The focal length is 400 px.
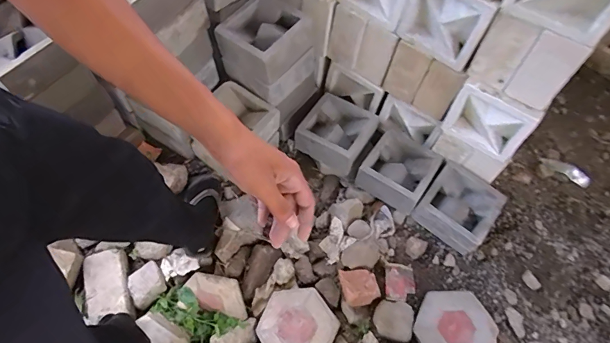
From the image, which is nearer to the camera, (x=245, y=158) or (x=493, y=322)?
(x=245, y=158)

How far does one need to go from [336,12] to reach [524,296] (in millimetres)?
983

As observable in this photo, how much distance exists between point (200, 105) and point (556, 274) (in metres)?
1.249

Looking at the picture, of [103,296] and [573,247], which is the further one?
[573,247]

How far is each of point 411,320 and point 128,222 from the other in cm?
76.9

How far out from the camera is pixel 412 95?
1212mm

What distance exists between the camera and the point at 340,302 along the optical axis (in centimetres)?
114.0

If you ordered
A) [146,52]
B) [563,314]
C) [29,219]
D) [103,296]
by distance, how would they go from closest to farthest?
[146,52] < [29,219] < [103,296] < [563,314]

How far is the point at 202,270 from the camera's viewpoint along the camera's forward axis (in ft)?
3.812

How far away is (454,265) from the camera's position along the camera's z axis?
1217 mm

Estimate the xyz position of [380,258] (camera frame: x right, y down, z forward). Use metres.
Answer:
(0.226, 0.260, 1.204)

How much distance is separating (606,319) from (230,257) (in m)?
1.109

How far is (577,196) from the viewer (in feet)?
4.509

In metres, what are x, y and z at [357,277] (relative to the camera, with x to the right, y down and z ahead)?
(0.148, 0.297, 1.129)

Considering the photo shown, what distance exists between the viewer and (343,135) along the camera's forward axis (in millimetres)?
1269

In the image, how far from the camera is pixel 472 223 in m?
1.229

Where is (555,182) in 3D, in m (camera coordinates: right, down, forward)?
(0.856, 0.039, 1.389)

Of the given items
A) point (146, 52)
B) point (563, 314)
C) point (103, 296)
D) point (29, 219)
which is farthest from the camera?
point (563, 314)

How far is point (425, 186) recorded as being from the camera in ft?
4.101

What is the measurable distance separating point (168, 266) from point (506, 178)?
3.704 ft

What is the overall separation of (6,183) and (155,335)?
675 mm

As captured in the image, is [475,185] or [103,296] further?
[475,185]

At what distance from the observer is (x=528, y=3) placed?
0.855m
